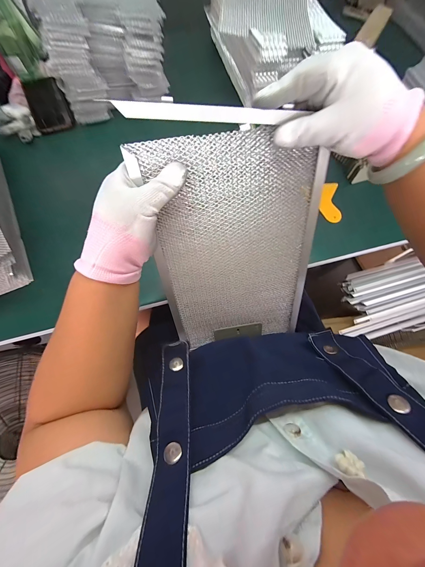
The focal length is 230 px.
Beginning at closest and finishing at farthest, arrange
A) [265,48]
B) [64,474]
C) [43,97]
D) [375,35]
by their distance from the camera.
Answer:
[64,474]
[265,48]
[375,35]
[43,97]

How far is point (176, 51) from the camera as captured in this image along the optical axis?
0.646 meters

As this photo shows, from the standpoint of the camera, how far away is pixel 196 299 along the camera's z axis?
348 millimetres

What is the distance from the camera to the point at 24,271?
1.408 feet

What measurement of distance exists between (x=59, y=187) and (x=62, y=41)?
27.3 cm

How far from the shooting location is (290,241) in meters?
0.303

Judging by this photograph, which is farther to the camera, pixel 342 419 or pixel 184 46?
pixel 184 46

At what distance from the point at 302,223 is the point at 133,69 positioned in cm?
48.3

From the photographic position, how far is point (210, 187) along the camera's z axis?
9.60 inches

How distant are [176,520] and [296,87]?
333mm

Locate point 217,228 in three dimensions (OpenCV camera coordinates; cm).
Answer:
(0.6, -6.6, 27.4)

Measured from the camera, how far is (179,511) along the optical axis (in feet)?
0.486

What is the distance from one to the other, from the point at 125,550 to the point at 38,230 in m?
0.623

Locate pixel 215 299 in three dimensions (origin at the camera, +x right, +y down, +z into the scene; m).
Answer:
(0.005, 0.024, 0.355)

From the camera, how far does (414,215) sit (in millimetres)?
256

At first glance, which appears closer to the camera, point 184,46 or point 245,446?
point 245,446

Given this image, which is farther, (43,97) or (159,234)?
(43,97)

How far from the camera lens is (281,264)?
0.327m

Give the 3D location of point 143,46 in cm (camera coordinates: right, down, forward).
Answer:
(-13.4, -46.0, 44.7)

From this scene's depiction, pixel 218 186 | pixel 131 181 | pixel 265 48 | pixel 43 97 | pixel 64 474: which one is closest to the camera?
pixel 64 474

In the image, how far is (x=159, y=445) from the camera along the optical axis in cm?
18.8

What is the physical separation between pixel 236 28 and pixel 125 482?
74.6 cm

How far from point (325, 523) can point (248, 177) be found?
28.2 centimetres
